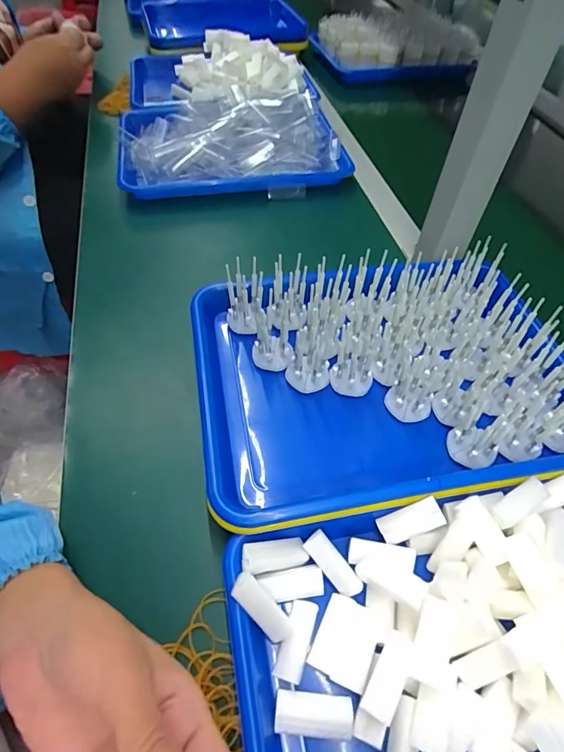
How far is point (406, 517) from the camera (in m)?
0.304
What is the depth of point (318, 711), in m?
0.252
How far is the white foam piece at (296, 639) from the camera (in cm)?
27.6
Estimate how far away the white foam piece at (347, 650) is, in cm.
27.7
